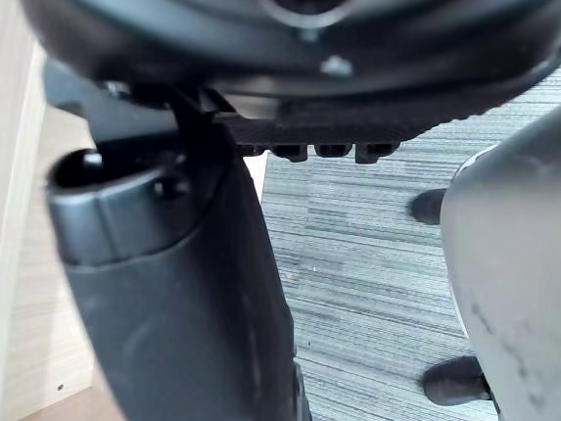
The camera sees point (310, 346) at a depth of 26.3 inches.
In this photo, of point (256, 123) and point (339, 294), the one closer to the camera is point (256, 123).
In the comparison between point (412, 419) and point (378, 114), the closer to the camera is point (378, 114).
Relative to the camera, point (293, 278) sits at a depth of 27.4 inches.
